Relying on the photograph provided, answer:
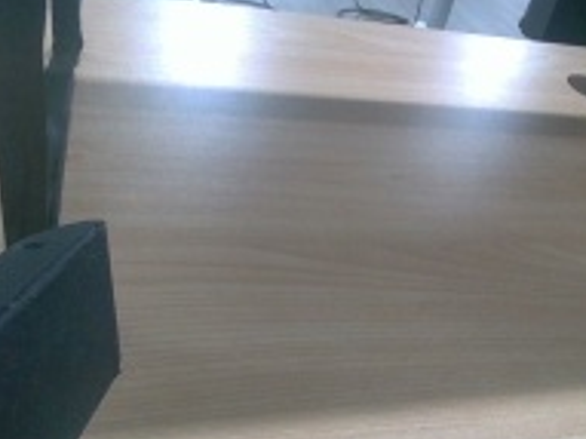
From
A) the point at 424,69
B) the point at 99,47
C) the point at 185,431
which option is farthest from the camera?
the point at 424,69

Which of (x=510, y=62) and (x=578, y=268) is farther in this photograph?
(x=510, y=62)

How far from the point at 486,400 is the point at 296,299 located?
7.1 centimetres

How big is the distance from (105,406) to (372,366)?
0.08 meters

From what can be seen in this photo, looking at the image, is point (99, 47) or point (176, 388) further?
point (99, 47)

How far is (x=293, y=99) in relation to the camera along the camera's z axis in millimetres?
348

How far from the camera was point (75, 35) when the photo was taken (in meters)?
0.33

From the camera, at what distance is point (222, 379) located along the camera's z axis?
0.20 meters

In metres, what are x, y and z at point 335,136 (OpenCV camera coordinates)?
(0.021, -0.040, 0.325)

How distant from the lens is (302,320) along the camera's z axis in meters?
0.22

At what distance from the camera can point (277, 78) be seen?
1.196 feet

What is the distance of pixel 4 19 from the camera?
148mm

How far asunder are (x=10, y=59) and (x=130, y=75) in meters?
0.19

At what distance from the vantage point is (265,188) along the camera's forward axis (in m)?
0.28

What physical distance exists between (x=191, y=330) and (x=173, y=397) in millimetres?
26

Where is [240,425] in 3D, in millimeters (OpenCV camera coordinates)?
(-14, 57, 186)

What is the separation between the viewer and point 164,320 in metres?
0.21

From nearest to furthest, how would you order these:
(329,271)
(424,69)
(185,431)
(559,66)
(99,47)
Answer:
(185,431)
(329,271)
(99,47)
(424,69)
(559,66)

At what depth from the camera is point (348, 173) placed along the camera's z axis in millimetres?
301

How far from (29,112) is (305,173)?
5.82 inches

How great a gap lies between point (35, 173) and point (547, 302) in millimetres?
186

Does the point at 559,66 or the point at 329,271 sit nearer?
the point at 329,271

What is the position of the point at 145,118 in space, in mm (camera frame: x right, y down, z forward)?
(-66, -46, 307)
